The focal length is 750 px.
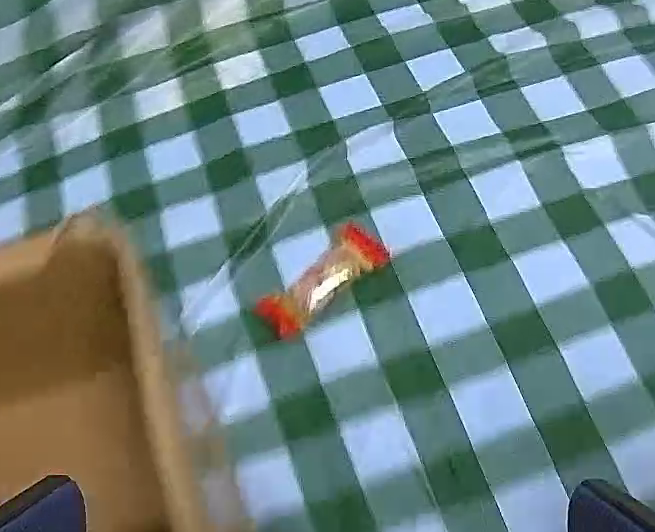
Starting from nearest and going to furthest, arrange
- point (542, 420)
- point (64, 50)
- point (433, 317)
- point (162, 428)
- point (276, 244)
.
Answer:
point (162, 428), point (542, 420), point (433, 317), point (276, 244), point (64, 50)

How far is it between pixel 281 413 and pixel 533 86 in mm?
255

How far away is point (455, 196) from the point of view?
1.343 ft

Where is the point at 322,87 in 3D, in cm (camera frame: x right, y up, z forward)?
(-0.3, 11.5, 46.9)

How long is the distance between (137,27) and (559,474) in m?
0.384

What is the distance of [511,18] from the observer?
1.586ft

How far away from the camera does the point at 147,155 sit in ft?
1.510

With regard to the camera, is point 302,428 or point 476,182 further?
point 476,182

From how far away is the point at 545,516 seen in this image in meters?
0.309

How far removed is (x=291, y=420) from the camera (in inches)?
13.95

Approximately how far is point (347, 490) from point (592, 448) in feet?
0.380

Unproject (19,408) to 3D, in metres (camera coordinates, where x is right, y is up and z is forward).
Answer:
(-0.154, -0.070, 0.344)

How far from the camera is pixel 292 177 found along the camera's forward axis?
432mm

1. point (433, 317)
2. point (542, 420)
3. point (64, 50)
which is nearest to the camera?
point (542, 420)

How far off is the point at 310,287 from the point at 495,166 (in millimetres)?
129

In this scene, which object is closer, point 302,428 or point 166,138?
point 302,428

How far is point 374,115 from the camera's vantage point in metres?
0.449

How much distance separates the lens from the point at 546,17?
1.572 ft

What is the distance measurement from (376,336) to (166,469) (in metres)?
0.172

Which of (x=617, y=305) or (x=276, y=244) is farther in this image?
(x=276, y=244)

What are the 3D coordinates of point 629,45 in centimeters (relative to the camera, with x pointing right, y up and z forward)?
(20.1, 15.0, 45.5)

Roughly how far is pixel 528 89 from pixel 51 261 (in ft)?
1.013

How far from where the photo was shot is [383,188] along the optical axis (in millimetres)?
418
